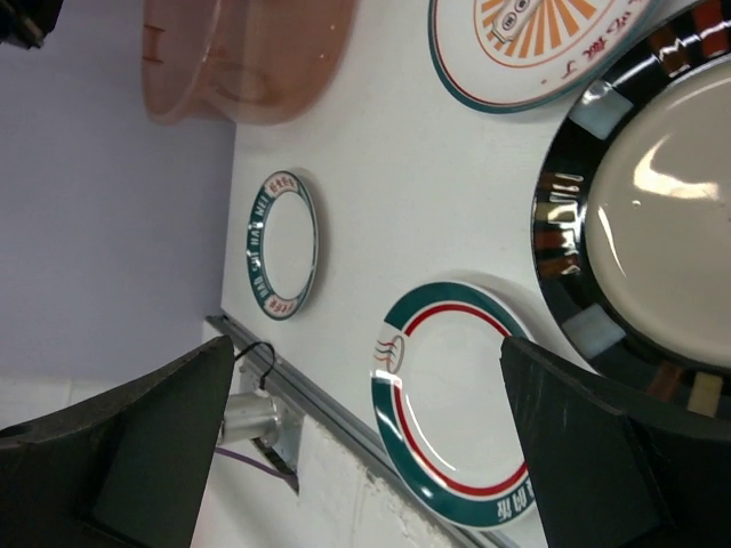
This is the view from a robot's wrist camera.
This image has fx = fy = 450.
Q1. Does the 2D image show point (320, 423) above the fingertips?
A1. No.

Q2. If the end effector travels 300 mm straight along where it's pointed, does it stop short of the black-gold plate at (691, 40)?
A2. No.

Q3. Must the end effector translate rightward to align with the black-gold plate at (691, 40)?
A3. Yes.

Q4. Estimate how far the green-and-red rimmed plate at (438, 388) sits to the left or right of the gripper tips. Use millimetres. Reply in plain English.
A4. The left/right displacement of the green-and-red rimmed plate at (438, 388) relative to the tool tip is 63 mm right.

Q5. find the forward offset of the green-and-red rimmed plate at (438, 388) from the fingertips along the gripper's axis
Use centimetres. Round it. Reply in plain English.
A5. Counting only the direction the gripper points, the green-and-red rimmed plate at (438, 388) is ahead of the jaw tips by 11 cm.

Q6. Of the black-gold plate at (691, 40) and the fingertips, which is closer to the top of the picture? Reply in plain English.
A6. The black-gold plate at (691, 40) is closer to the top edge than the fingertips.

